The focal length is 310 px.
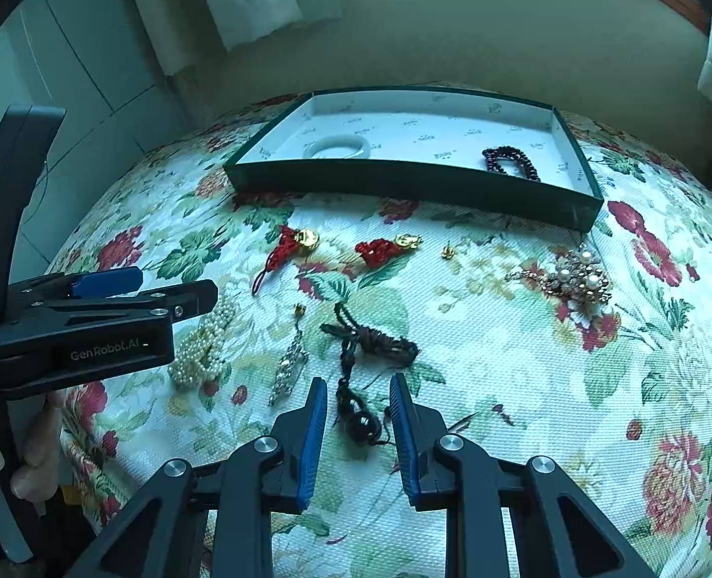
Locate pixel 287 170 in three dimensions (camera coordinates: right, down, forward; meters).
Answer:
(-0.058, -0.102, 0.242)

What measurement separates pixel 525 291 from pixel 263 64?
2.329 feet

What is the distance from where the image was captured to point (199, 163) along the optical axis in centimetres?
37.1

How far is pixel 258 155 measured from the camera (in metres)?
0.302

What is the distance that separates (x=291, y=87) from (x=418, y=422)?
2.356 ft

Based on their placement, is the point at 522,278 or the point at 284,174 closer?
the point at 522,278

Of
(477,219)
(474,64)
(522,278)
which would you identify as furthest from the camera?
(474,64)

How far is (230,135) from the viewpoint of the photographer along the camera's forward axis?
0.413m

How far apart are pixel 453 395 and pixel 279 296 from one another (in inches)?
4.78

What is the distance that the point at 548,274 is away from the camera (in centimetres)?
17.1

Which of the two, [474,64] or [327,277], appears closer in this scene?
[327,277]

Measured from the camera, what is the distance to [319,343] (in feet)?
0.554

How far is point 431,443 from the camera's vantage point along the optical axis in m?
0.068

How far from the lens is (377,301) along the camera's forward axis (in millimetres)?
179

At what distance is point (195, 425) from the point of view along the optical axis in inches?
5.81

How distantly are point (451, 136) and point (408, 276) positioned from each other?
19.9 centimetres

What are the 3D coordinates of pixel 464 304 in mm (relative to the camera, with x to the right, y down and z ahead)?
(62, 9, 168)

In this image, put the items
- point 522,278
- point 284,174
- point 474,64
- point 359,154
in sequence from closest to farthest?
1. point 522,278
2. point 284,174
3. point 359,154
4. point 474,64

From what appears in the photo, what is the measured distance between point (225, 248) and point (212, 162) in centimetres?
20.9

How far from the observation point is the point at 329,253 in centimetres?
21.0

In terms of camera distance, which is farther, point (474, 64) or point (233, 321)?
point (474, 64)

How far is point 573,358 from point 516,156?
19.6cm

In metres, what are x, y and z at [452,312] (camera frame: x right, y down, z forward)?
(0.054, 0.013, 0.167)
